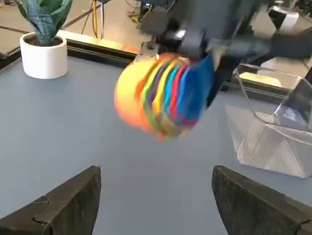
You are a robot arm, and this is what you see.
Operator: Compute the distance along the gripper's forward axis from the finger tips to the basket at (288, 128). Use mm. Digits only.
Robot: 221
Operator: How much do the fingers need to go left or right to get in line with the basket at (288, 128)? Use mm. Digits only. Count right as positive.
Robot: 206
